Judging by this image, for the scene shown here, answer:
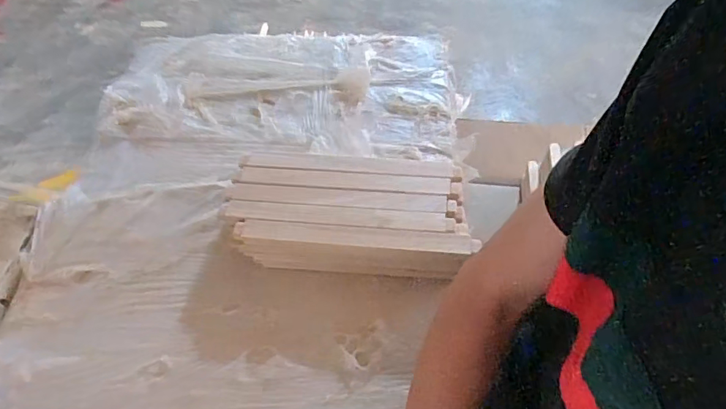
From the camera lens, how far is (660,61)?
10.37 inches

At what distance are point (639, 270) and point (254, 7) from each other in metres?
2.51

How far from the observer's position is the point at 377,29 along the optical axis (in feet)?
7.65

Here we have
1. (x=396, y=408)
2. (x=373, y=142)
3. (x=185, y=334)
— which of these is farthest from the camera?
(x=373, y=142)

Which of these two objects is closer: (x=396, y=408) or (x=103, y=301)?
(x=396, y=408)

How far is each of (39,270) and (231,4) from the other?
2045 millimetres

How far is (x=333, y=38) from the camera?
38.34 inches

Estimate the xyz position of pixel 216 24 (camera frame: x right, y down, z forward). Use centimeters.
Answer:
(-75.1, -92.0, 243.2)

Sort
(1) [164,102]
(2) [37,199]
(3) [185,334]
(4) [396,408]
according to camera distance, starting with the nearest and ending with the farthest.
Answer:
(4) [396,408]
(3) [185,334]
(1) [164,102]
(2) [37,199]

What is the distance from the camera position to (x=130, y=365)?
0.64 m

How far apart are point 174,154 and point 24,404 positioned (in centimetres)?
42.8

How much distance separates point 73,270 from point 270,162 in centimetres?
34.8

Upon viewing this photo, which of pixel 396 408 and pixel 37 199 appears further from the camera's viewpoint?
pixel 37 199

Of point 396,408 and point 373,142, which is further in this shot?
point 373,142

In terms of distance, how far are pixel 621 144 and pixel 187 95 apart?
2.713 ft

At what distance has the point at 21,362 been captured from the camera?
2.160 feet

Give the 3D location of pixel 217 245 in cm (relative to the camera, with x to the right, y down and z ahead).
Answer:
(-22.1, 6.2, 72.0)

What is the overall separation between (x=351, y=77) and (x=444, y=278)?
449 millimetres

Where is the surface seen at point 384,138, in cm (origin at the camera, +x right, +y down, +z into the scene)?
(3.7, -11.7, 83.4)

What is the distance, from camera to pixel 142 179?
81.6 centimetres

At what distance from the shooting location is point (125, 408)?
0.61m

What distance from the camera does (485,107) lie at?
2.02 meters

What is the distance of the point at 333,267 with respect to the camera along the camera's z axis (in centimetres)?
69.3
